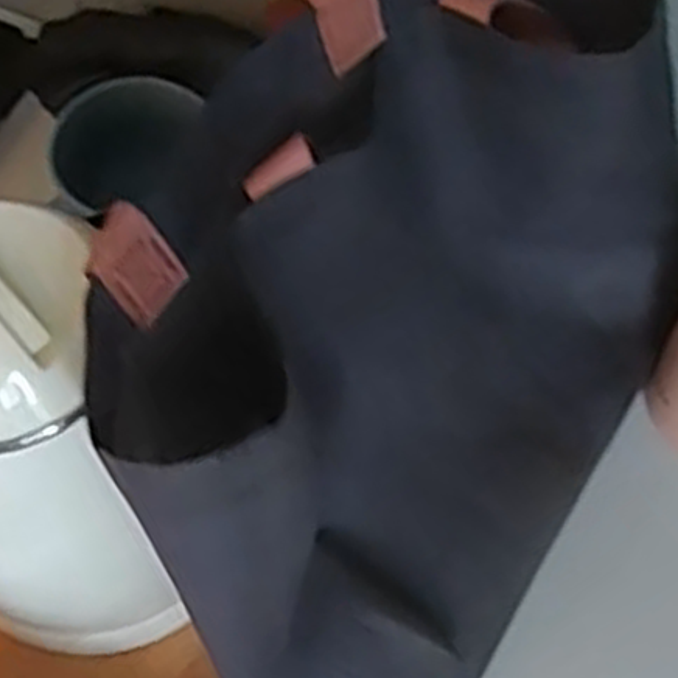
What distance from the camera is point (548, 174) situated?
1.432 ft

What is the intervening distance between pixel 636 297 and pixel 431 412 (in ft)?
0.41

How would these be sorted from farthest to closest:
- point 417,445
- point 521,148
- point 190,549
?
point 417,445, point 521,148, point 190,549

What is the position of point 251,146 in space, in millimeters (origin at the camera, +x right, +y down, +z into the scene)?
(-30, -65, 385)

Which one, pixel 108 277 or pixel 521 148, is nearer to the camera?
pixel 108 277

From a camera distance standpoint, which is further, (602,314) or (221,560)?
(602,314)

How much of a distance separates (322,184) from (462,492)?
0.610 ft

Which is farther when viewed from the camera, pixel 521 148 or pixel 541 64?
pixel 521 148

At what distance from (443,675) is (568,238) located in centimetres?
20.8

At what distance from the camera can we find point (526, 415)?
531 mm

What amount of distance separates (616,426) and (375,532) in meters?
0.14

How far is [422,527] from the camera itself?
1.654 ft

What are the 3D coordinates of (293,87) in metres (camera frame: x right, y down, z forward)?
(-0.016, -0.086, 0.393)

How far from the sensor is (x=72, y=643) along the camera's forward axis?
0.50 metres

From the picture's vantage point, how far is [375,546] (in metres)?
0.49

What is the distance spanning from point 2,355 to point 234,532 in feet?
0.37

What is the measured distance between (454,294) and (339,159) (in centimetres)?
14.2

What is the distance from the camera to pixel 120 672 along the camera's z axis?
51.0 centimetres

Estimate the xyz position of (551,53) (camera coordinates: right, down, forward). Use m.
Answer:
(0.073, -0.098, 0.390)

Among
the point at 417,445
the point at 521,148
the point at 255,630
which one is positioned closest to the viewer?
the point at 255,630

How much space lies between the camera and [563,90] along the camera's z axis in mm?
397

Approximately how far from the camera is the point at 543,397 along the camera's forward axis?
1.753 ft

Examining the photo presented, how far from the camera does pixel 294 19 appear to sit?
38.4cm
